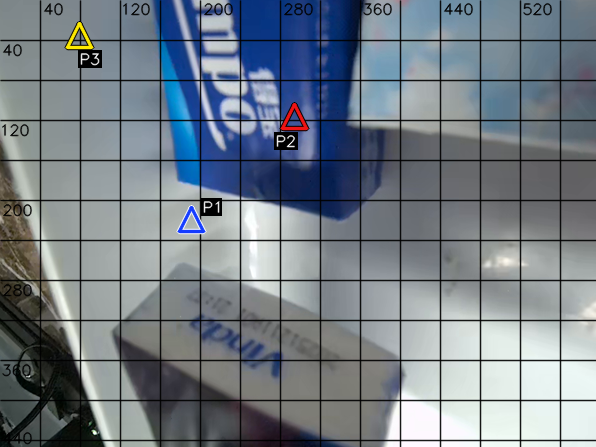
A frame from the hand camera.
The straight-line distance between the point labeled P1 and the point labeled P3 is 54 mm.
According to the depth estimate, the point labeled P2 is 81 mm from the camera.
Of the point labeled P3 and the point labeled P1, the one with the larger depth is the point labeled P1.
